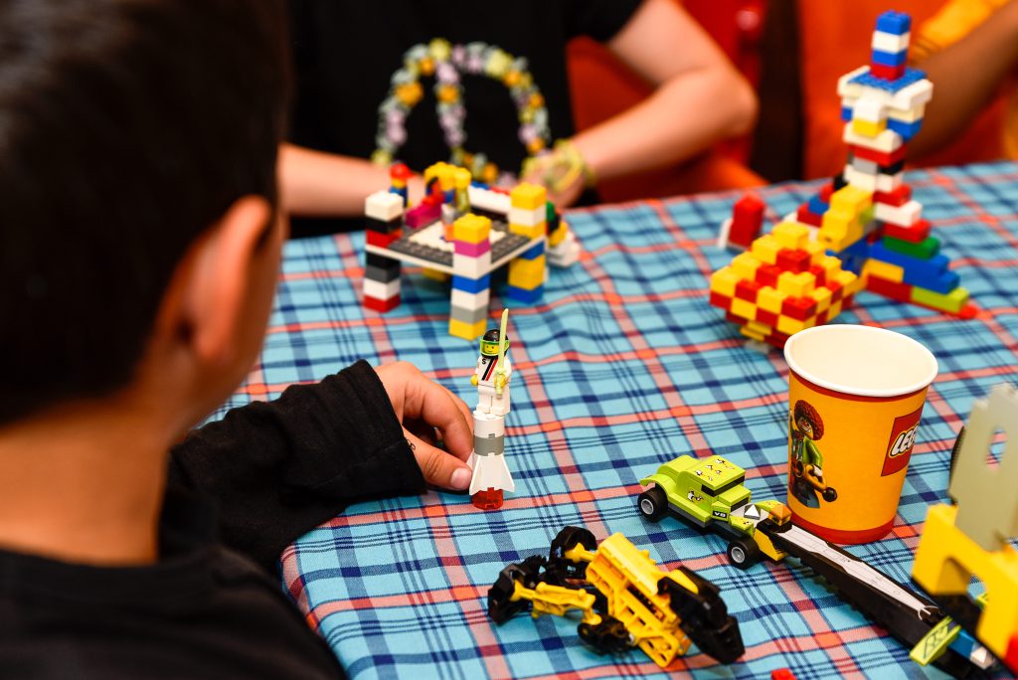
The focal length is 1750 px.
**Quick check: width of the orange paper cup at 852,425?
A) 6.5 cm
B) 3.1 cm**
A

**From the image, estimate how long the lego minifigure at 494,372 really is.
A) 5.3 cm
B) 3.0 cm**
A

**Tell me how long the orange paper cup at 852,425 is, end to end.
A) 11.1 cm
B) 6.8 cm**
A

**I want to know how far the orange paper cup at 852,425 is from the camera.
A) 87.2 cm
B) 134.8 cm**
A

